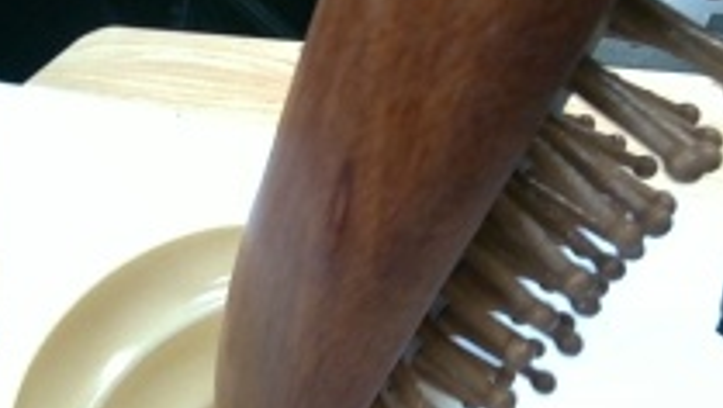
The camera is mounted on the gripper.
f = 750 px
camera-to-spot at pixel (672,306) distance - 24.9cm.
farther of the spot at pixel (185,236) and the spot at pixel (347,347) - The spot at pixel (185,236).
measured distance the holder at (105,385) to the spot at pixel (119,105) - 29.3cm.
